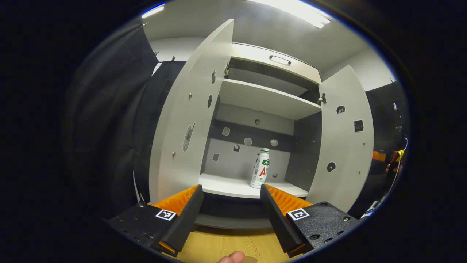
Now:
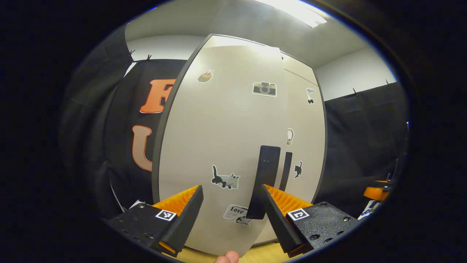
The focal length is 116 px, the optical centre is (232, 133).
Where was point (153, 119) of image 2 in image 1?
hidden
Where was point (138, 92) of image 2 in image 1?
[168, 90]
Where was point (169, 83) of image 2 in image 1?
hidden
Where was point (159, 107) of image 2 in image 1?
hidden
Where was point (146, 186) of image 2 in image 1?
hidden
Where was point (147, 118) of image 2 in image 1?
hidden
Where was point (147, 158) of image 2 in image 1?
hidden
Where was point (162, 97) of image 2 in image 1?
hidden
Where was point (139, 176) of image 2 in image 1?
hidden
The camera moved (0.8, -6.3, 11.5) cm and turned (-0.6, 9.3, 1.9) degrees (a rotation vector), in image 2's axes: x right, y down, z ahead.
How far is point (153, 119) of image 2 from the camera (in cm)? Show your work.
Match in image 1: hidden, so can't triangulate
Depth ≈ 63.8 cm
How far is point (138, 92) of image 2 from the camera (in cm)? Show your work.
Match in image 1: (168, 90)
Lens distortion: too large to triangulate
Depth ≈ 61.5 cm
